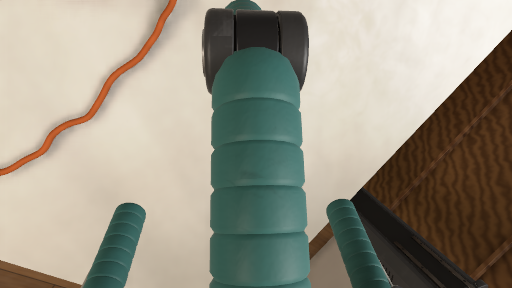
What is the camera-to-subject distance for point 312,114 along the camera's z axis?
49.4 centimetres

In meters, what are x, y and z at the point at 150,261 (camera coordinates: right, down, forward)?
(-0.176, 0.197, 0.507)

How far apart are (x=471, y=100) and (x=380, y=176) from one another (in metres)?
0.495

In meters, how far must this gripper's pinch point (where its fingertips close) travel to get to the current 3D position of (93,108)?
0.316

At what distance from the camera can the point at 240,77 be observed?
0.042 meters

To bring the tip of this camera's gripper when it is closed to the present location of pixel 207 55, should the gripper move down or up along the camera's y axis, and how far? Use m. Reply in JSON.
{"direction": "up", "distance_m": 0.021}

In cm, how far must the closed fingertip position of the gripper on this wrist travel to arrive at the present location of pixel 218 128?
8.8

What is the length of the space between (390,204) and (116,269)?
1.355 metres

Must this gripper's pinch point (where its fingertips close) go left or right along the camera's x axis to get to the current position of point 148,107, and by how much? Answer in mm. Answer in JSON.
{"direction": "left", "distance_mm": 136}

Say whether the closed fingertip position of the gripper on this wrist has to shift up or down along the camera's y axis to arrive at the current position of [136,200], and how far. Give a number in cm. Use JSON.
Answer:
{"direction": "down", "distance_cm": 7.7}

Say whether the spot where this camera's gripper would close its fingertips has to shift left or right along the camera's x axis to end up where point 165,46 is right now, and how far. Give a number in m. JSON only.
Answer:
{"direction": "left", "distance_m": 0.106}

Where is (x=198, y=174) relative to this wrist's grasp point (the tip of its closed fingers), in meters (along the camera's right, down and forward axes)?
(-0.082, 0.040, 0.339)

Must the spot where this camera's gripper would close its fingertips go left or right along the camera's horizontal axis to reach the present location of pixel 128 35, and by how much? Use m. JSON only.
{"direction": "left", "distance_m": 0.145}

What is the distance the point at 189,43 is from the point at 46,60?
0.163 meters

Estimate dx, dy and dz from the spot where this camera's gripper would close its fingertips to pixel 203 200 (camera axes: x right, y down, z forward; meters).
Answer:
(-0.078, 0.084, 0.361)

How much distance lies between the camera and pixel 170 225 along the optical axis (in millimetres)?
491

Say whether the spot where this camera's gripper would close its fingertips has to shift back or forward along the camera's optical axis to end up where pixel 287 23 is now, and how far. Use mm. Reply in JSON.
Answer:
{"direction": "back", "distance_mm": 85}

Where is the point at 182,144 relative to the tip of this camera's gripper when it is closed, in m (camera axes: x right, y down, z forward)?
(-0.100, -0.007, 0.310)

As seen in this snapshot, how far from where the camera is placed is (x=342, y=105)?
506 millimetres

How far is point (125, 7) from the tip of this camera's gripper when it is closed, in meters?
0.309
